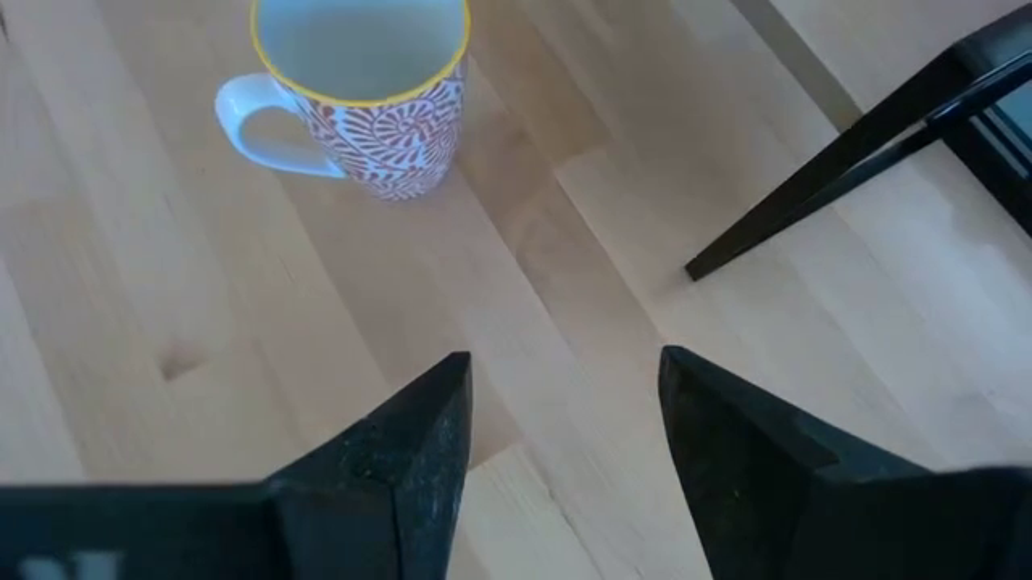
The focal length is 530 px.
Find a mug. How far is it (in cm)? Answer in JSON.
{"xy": [378, 121], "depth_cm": 20.5}
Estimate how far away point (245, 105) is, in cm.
20.6
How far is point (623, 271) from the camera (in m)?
0.30
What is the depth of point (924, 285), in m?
0.31
